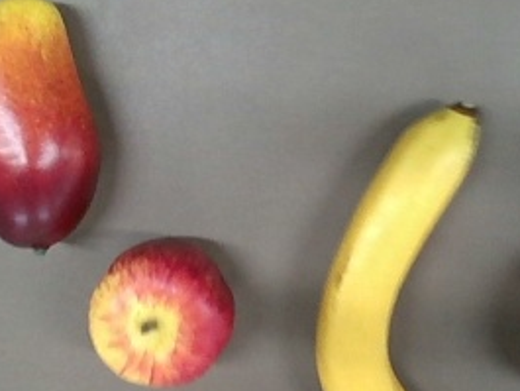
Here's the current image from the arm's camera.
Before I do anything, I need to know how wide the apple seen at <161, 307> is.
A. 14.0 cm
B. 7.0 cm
B. 7.0 cm
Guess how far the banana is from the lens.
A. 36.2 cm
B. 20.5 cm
A. 36.2 cm
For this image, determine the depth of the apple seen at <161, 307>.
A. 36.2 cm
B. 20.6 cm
A. 36.2 cm
